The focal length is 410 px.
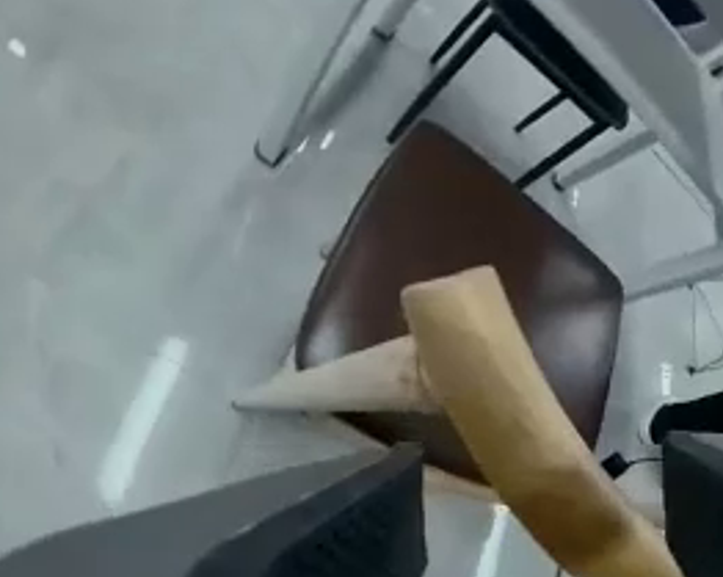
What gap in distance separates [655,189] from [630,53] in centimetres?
132.0

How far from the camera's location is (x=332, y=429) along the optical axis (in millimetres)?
758

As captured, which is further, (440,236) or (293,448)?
(293,448)

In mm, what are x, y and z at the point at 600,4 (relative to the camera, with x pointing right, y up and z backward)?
(300, 402, -432)

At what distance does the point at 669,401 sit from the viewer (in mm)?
1120

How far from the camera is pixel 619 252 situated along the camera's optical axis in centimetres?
120.0

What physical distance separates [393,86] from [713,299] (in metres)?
1.592

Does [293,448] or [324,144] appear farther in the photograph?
[324,144]

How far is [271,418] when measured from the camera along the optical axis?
735 millimetres

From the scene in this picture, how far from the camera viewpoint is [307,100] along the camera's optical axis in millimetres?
656

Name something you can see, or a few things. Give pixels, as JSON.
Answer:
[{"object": "backrest", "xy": [528, 426]}]

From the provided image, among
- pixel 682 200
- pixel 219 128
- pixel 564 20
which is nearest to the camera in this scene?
pixel 564 20

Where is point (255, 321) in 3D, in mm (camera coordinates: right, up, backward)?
(-182, -57, -765)

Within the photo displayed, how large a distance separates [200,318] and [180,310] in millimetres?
33

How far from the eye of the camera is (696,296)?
132.8cm

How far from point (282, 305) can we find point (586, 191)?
39.88 inches

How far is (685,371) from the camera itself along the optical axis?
1189mm

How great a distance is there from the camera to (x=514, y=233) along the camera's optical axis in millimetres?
476
